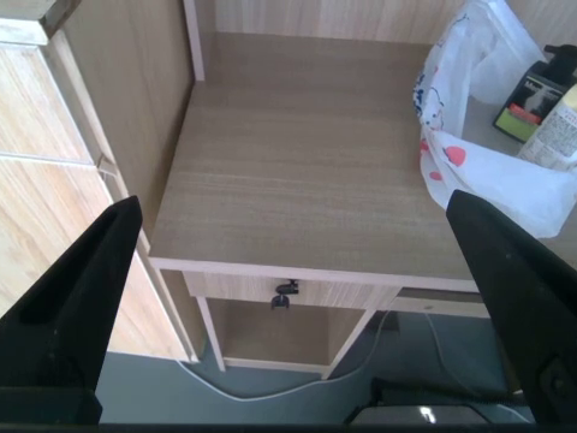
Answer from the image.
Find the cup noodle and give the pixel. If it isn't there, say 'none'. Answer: none
If I drew a straight line from pixel (x=239, y=130) to pixel (x=447, y=379), how long would it be (meters)? Round it. Answer: 0.90
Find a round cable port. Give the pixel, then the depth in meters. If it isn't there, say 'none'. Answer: none
From where the camera stands, is pixel (x=230, y=41) or pixel (x=513, y=23) closer? Answer: pixel (x=513, y=23)
